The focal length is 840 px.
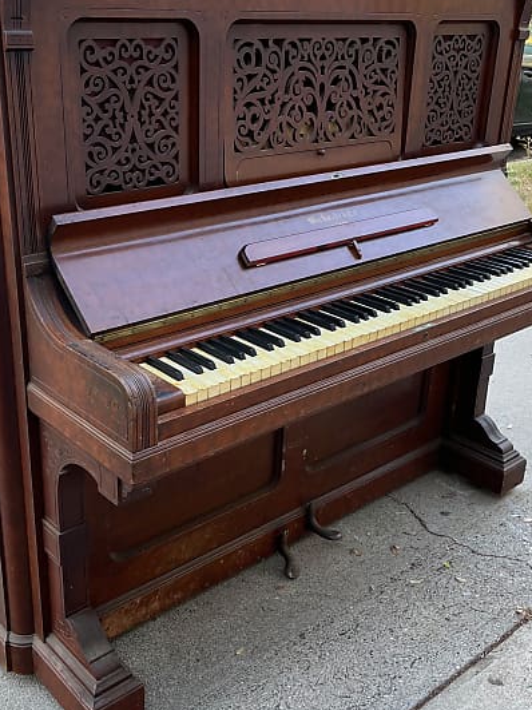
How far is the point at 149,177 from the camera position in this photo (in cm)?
199

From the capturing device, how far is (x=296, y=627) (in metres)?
2.47

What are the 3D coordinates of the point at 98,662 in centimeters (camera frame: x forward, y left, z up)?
(205, 41, -75)

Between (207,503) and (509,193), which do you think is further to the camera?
(509,193)

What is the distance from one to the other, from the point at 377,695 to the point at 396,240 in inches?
49.5

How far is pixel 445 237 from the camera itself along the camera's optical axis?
260 centimetres

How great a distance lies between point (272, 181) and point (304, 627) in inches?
50.6

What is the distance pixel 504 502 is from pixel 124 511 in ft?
5.20

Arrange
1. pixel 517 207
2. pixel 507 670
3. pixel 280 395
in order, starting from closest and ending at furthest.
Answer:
pixel 280 395 → pixel 507 670 → pixel 517 207

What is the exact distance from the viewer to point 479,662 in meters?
2.39

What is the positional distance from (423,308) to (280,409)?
2.04 ft

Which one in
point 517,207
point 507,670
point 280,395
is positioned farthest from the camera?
point 517,207

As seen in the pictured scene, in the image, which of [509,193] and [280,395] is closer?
[280,395]

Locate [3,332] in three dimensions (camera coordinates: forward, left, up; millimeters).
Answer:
(1848, 585, 51)

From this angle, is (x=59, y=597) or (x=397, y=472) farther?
(x=397, y=472)

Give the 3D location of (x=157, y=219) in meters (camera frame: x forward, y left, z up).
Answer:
(1.98, 0.26, 0.32)

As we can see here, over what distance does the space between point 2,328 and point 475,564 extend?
5.81ft

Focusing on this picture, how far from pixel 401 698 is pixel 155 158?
152 centimetres

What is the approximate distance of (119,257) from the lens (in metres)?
1.87

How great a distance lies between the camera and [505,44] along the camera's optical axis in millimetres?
2793

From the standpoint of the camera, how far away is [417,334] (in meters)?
2.20

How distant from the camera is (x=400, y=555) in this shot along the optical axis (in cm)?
284

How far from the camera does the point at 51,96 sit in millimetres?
1719
